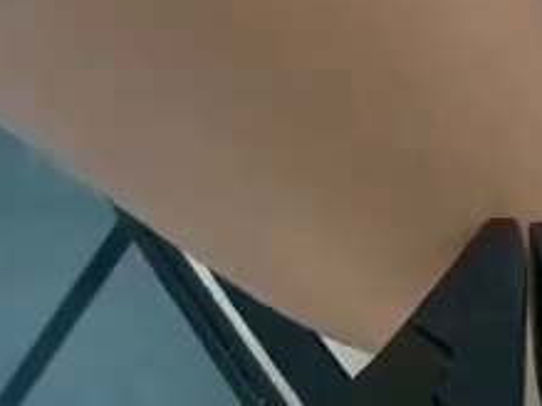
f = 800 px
- From this vantage point, how far off is pixel (194, 352)?
A) 1.6 metres
B) 1.1 metres
- A
- What's the depth to pixel (189, 342)?
A) 0.4 metres
B) 1.6 metres
C) 0.8 metres
D) 0.2 metres
- B
- Relative to the camera, is pixel (476, 28) nearer than pixel (77, 276)?
A) No
B) Yes
- B
- How far away from the viewer does pixel (127, 169) sit?
A) 0.1 metres
B) 0.2 metres
- A
- What's the camera depth reading for pixel (48, 201)?
A) 2.0 metres
B) 1.0 metres
C) 0.5 metres
- A
- I want to know how far pixel (476, 28) is from pixel (189, 342).
A) 3.1 metres
B) 1.6 metres
- B
- what depth is pixel (48, 238) at
A) 3.5 metres
B) 1.1 metres
C) 6.5 metres
D) 1.9 metres
- D
- Length of the straight line joining pixel (48, 238) and pixel (194, 352)?
A) 0.5 metres
B) 1.0 metres
- A
